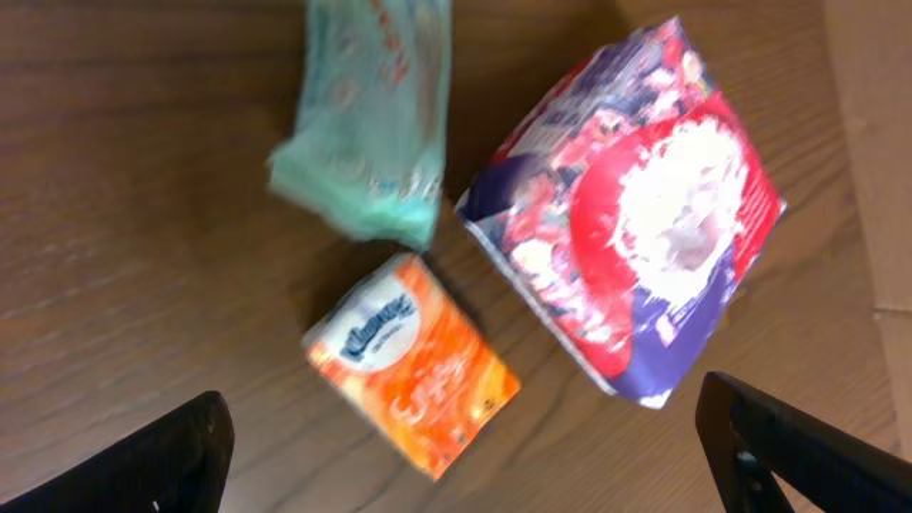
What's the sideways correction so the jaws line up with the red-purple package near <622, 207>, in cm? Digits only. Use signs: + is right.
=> +6.4
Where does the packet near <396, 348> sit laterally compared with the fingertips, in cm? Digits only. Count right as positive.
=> -2.0
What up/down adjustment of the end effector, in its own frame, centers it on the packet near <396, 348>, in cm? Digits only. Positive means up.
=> -2.9
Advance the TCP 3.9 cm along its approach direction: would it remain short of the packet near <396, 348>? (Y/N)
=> Y
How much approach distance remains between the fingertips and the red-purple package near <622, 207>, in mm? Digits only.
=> 95
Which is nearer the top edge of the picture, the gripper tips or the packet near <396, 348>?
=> the packet near <396, 348>
